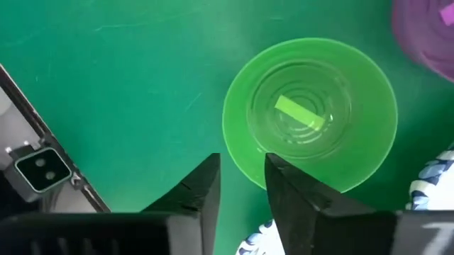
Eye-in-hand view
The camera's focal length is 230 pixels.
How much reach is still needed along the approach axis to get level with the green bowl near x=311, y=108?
Approx. 10.7cm.

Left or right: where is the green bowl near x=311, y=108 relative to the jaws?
Right.

